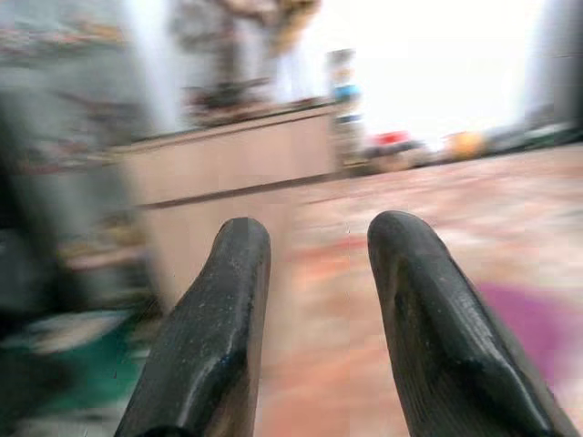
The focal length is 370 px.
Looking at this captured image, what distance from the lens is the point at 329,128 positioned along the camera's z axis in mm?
927

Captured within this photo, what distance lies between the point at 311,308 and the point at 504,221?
319 mm

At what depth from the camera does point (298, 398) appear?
284 millimetres

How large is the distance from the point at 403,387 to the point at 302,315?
325mm

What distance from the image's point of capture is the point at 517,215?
542mm

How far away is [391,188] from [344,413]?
620mm

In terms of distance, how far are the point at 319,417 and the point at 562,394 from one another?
16.3 centimetres

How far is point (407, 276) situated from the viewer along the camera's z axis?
0.075 metres

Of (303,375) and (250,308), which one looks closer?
(250,308)

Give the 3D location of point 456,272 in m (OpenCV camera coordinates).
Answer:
(0.032, 0.011, 0.073)

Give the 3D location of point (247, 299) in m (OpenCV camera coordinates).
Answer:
(-0.008, 0.015, 0.065)

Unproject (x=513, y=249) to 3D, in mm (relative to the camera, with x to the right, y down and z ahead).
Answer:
(263, 40, 441)

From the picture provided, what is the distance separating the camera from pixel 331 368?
0.309 metres

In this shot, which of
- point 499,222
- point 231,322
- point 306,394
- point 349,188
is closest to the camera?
point 231,322

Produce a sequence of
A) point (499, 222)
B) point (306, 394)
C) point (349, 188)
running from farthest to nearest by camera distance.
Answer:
point (349, 188) → point (499, 222) → point (306, 394)

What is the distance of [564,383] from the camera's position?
0.252 metres

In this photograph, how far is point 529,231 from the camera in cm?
48.0

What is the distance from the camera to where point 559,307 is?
0.326 metres

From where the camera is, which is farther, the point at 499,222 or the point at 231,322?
the point at 499,222

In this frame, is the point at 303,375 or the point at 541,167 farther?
the point at 541,167

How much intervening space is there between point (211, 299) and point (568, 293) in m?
0.391

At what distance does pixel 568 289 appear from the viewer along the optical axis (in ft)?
1.140

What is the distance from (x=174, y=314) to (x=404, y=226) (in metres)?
0.057
